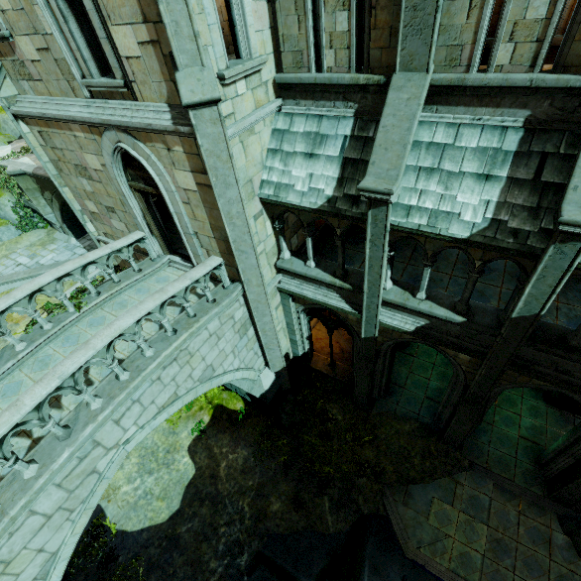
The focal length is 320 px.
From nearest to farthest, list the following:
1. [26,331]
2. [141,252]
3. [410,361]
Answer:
1. [26,331]
2. [141,252]
3. [410,361]

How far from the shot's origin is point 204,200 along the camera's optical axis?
746 centimetres

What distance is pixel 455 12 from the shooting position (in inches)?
199

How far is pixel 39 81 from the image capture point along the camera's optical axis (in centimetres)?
805

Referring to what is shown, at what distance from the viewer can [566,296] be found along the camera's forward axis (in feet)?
28.6

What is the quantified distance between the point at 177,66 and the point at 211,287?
18.6ft

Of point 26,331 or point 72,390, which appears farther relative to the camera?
point 26,331

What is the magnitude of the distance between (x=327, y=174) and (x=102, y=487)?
8.42 m

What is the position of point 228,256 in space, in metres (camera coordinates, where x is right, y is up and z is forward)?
(-1.67, 0.93, 8.55)

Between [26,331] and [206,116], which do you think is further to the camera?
[26,331]

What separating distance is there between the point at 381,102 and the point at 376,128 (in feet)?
1.68

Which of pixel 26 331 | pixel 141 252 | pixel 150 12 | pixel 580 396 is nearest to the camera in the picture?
pixel 150 12

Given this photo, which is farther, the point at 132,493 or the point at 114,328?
the point at 132,493

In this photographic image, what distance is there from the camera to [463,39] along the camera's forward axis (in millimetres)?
5238

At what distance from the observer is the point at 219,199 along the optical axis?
271 inches

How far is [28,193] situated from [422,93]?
23.0 m

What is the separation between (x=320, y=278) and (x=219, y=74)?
5.40 m

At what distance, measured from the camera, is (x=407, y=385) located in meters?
13.0

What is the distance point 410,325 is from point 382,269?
2110mm

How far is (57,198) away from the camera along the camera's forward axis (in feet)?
59.9

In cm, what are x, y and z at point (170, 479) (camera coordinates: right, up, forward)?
(-437, -684, 1183)

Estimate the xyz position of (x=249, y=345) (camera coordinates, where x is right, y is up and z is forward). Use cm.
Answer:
(-136, -181, 1064)

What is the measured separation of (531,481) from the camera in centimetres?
1027
